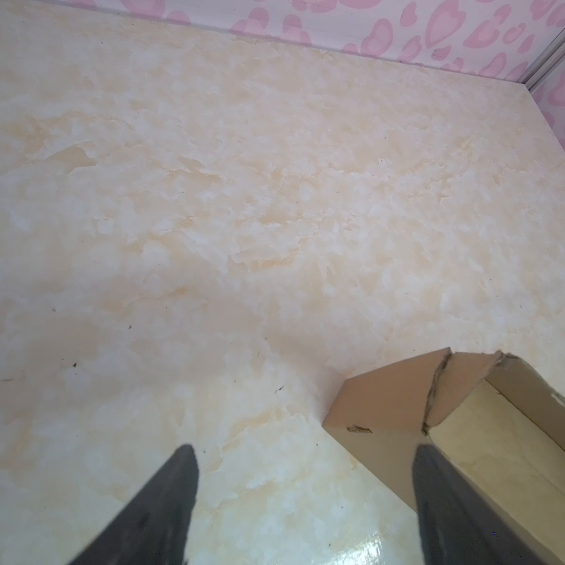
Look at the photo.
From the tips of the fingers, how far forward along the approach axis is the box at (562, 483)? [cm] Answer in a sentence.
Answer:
The forward offset of the box at (562, 483) from the gripper's fingertips along the tool axis is 4.7 centimeters.
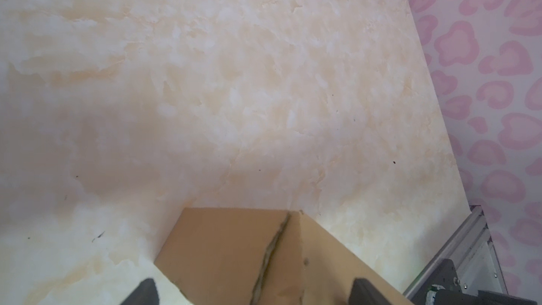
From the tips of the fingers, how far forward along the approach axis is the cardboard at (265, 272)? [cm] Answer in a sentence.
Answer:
The forward offset of the cardboard at (265, 272) from the gripper's fingertips along the tool axis is 0.6 centimeters.
